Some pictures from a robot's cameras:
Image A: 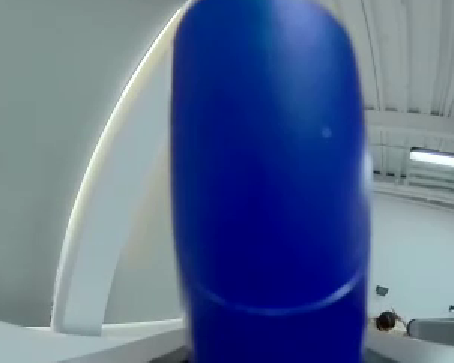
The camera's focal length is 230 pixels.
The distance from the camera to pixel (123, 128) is 38.2 in.
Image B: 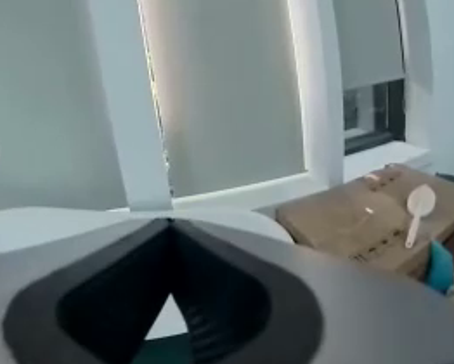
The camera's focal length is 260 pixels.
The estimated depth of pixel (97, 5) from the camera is 30.2 in.
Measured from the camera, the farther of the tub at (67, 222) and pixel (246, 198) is pixel (246, 198).
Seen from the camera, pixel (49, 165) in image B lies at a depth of 43.5 in.
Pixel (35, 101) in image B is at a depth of 37.8 in.
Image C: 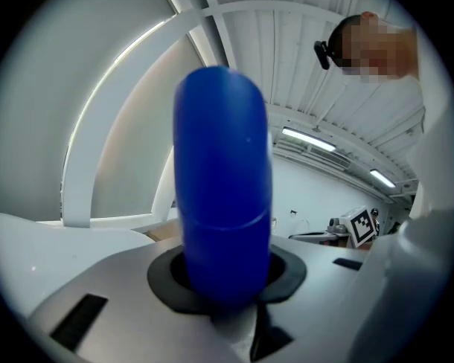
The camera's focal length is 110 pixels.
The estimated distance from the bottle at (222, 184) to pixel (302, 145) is 134.3 in.
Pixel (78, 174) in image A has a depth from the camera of 38.0 in.
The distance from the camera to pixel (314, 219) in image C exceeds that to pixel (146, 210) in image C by 59.8 in.
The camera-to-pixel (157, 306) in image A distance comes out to 53.6 in.
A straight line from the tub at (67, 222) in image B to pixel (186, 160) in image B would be 24.9 in long.
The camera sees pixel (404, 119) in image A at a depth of 70.1 in.
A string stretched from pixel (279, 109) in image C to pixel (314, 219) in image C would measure 119.6 in.
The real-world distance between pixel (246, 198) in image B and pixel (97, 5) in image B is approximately 44.4 in.
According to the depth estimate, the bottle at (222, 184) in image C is 2.1 in from the camera.
